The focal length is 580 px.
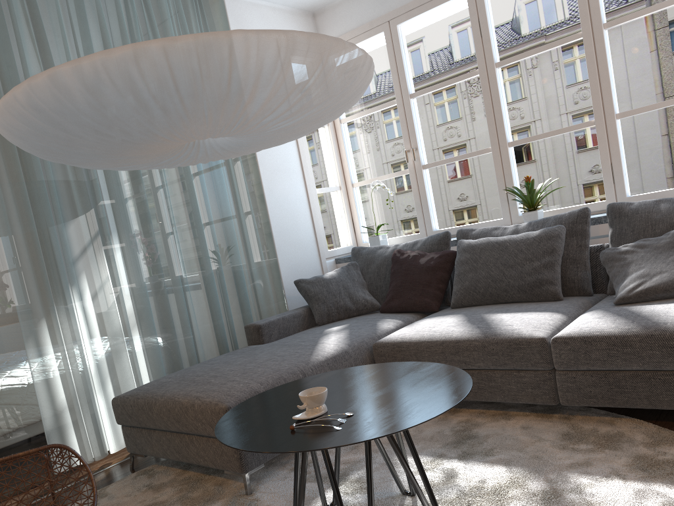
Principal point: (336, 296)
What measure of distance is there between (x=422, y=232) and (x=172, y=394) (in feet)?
8.16

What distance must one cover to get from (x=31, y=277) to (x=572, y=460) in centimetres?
264

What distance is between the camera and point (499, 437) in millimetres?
2510

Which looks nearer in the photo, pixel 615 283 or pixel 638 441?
pixel 638 441

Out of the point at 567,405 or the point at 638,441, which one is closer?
the point at 638,441

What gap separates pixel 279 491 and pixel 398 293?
5.45ft

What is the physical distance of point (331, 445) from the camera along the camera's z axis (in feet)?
4.96

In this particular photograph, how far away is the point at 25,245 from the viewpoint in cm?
294

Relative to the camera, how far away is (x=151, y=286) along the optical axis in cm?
346

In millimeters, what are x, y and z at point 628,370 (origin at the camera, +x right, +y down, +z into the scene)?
(1162, 293, 2317)

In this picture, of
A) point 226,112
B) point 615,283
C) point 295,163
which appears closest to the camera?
point 226,112

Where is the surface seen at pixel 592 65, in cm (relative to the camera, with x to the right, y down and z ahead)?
(155, -140, 353)

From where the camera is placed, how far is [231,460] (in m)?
2.45

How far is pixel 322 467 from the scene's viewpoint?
2.57m

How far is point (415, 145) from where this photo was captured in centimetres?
440

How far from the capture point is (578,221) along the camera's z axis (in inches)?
126

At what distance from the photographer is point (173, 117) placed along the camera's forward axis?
6.21ft

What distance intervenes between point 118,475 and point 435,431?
165 cm

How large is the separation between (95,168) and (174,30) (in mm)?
1681

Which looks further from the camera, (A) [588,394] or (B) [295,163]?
(B) [295,163]

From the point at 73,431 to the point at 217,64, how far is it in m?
2.18

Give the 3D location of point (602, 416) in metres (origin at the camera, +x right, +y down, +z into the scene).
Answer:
(1.15, 0.52, 2.53)

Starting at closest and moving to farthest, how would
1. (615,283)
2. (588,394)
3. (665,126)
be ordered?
(588,394) < (615,283) < (665,126)
